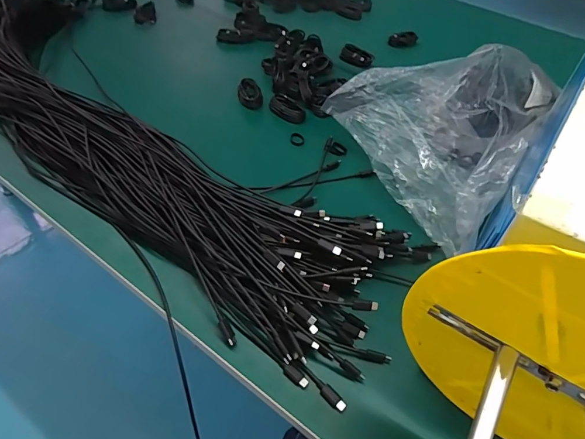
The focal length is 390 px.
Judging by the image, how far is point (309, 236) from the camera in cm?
45.1

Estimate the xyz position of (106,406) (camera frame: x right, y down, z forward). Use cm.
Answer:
(-64.6, 65.0, 139.2)

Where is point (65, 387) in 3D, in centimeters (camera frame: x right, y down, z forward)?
(-81.9, 60.6, 145.5)

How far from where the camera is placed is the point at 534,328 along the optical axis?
0.223 metres

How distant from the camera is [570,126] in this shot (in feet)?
0.825

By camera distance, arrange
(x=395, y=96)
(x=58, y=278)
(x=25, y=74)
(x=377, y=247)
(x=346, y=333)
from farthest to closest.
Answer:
(x=58, y=278)
(x=25, y=74)
(x=395, y=96)
(x=377, y=247)
(x=346, y=333)

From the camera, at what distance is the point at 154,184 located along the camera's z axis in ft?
1.602

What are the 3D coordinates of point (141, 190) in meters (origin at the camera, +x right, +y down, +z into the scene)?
(-0.182, -0.035, 0.487)

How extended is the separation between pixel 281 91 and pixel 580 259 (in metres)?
0.631

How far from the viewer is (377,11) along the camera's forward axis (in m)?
1.008

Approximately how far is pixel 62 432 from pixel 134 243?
1256 mm

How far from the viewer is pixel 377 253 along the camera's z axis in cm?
45.4

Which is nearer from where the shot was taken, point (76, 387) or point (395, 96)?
point (395, 96)

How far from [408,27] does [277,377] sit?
0.894 m

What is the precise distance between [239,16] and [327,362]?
2.670ft

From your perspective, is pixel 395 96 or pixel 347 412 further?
pixel 395 96

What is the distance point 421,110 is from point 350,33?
49.9cm

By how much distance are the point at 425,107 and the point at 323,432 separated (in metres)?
0.424

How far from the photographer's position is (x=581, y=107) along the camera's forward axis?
25.3 centimetres

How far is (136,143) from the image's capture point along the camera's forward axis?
0.558m

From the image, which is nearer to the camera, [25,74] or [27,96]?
[27,96]

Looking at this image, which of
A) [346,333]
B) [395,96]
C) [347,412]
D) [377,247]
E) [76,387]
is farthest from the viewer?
[76,387]

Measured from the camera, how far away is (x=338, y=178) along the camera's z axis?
1.933 ft
